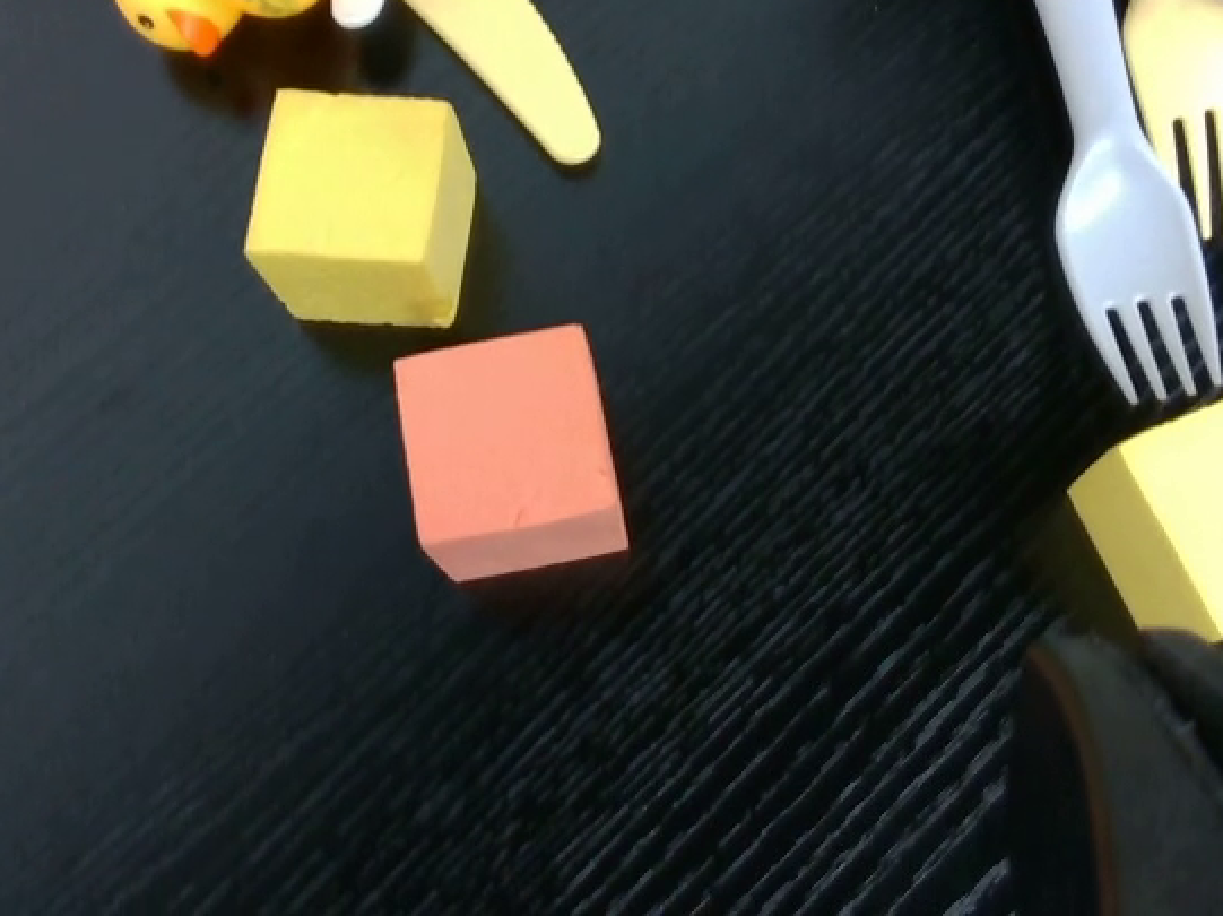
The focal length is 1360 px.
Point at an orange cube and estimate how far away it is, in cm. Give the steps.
Position in the image: (505, 428)
Edge pixels: (411, 473), (606, 436)
Apparent size = √((606 − 411)² + (473 − 436)²) = 198 px
Real size ≈ 3.5 cm
Distance from the camera = focal length × real size ÷ apparent size = 1360 × 3.5 ÷ 198 = 24.0 cm
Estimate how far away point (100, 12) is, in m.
0.318
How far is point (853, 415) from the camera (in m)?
0.272
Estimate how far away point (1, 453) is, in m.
0.285
